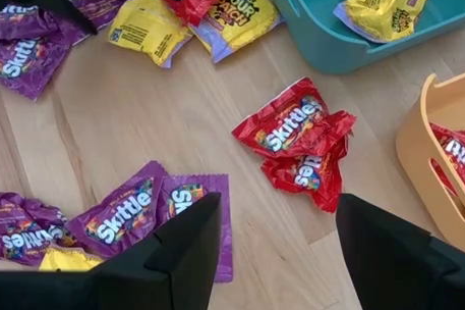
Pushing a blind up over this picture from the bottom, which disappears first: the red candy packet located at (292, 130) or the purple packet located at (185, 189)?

the purple packet

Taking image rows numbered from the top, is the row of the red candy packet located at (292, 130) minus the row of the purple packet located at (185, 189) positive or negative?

negative

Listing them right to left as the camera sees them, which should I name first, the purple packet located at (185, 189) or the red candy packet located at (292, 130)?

the red candy packet

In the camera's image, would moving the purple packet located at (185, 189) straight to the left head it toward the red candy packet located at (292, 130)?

no

